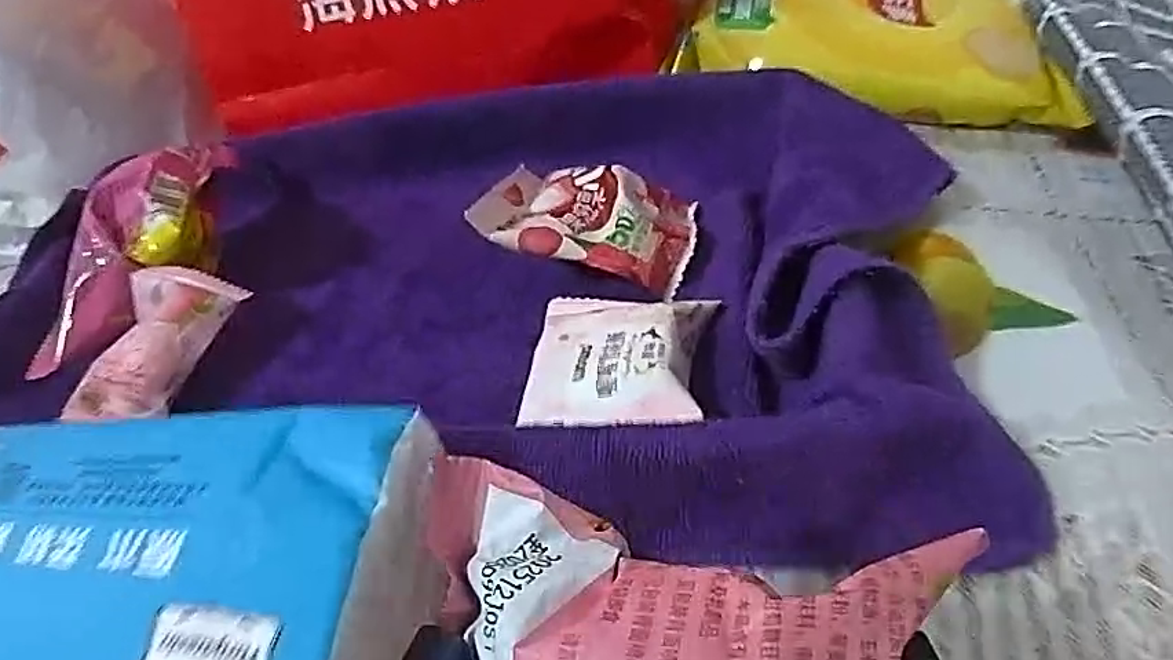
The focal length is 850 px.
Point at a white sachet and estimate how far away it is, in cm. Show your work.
Position in the image: (616, 363)
Edge pixels: (532, 363), (689, 365)
Size in pixels = √((689 − 532)² + (365 − 363)²) = 157 px
Physical size ≈ 4.4 cm
Distance = focal length × physical size ÷ size in pixels = 850 × 4.4 ÷ 157 = 23.8 cm
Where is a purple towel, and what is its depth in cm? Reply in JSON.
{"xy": [409, 307], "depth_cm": 28.3}
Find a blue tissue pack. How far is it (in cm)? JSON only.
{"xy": [134, 597], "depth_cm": 13.3}
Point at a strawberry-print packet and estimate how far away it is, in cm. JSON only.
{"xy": [588, 225], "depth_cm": 26.4}
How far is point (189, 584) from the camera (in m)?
0.134
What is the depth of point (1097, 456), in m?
0.205
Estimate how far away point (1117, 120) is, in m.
0.261
